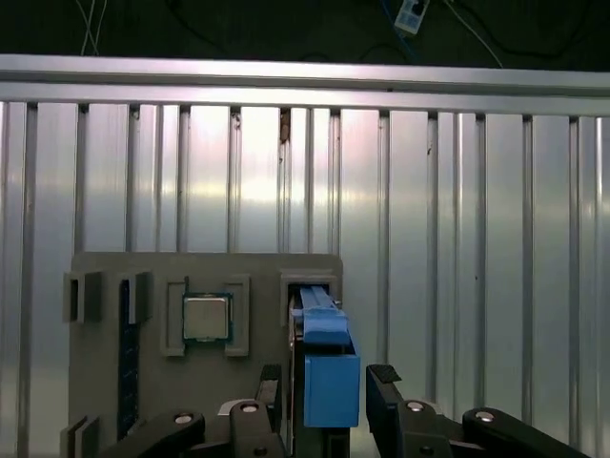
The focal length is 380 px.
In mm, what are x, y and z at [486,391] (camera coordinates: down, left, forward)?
(128, -149, 304)

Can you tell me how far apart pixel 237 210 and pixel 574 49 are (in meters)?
1.399

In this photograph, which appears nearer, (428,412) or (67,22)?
(428,412)

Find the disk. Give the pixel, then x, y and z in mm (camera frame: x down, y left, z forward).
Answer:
(324, 329), at (35, -8, 139)

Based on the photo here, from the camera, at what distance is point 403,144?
308mm

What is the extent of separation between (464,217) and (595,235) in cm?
11.3

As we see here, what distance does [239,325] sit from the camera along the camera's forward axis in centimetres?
28.2

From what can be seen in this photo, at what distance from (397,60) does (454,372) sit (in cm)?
108.5

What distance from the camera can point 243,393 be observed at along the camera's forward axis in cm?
28.8

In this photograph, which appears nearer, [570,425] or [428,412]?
[428,412]

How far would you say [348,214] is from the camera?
30.4 centimetres

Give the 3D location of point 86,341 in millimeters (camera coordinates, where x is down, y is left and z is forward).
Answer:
(82, 165, 286)

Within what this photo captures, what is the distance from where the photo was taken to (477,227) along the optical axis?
0.311 metres

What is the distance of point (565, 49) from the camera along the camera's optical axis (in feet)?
3.906

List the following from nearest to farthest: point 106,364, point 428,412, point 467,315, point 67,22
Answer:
point 428,412 → point 106,364 → point 467,315 → point 67,22

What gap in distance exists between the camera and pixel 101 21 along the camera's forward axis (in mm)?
1129

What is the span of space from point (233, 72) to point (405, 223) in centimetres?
18.4

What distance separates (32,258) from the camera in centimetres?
29.6
